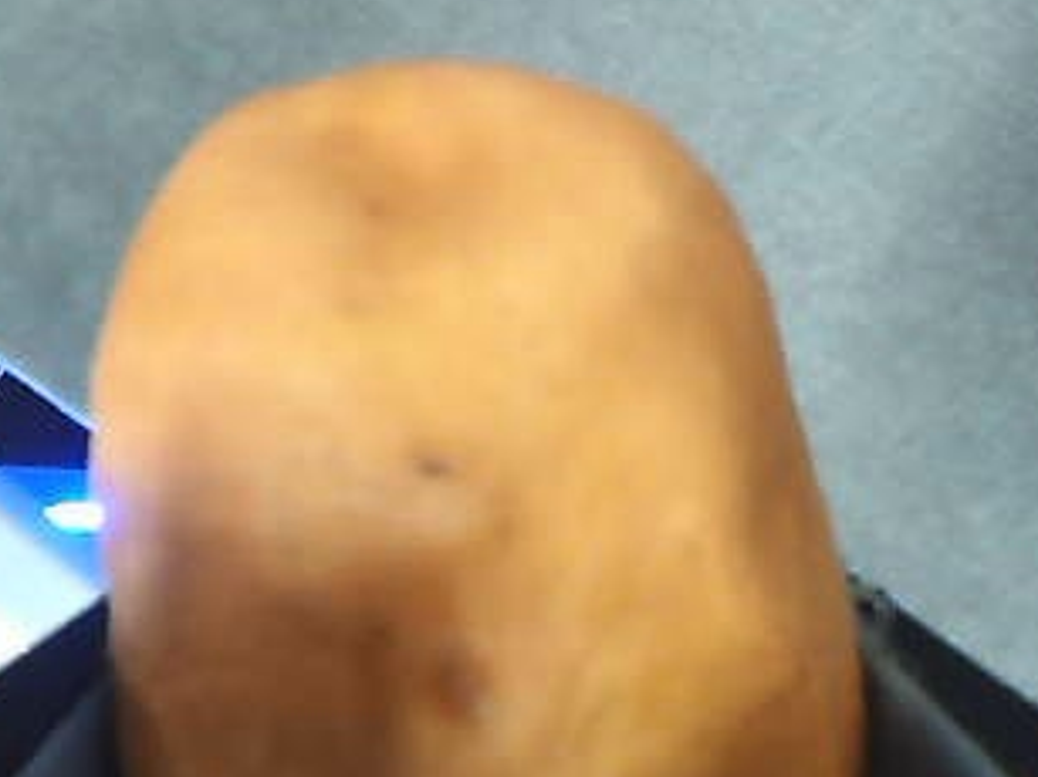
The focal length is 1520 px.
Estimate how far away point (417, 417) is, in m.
0.090
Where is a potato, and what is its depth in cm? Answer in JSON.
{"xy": [464, 596], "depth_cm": 8.8}
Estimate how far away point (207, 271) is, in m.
0.097
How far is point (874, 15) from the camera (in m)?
0.310
